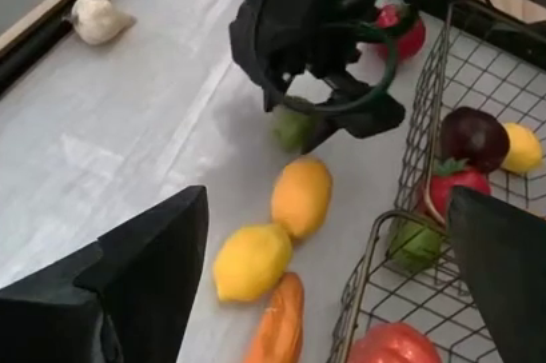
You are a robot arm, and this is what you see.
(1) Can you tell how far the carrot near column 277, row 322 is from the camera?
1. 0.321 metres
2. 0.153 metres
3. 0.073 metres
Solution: 1
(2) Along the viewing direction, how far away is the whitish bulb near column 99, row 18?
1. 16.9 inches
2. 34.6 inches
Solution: 1
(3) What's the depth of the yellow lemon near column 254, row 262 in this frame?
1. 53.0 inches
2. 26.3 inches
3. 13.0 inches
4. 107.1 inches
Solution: 3
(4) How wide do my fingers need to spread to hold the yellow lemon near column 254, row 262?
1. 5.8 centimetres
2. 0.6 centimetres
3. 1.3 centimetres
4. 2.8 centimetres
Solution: 1
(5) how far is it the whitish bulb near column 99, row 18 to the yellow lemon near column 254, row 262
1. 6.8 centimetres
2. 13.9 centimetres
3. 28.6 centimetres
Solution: 3
